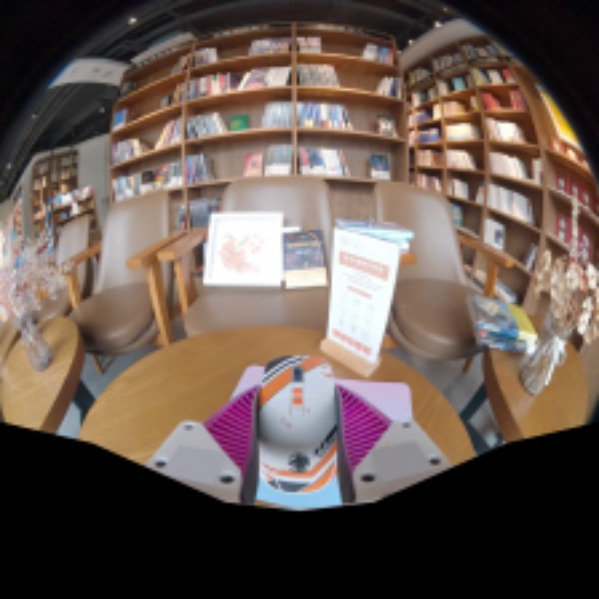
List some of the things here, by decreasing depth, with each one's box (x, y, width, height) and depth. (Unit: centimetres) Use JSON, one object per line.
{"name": "dark book", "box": [369, 155, 21, 24], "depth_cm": 158.1}
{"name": "brown leather chair", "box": [158, 176, 174, 161], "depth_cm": 88.0}
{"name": "white framed picture", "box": [203, 211, 80, 75], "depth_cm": 83.5}
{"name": "dark book", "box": [283, 230, 43, 59], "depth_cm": 82.9}
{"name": "brown leather chair", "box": [374, 182, 139, 179], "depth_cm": 66.4}
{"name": "brown leather chair", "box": [70, 193, 115, 163], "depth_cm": 65.9}
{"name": "round wooden side table", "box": [80, 326, 396, 139], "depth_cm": 33.7}
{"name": "white menu sign", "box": [326, 227, 75, 137], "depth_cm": 30.3}

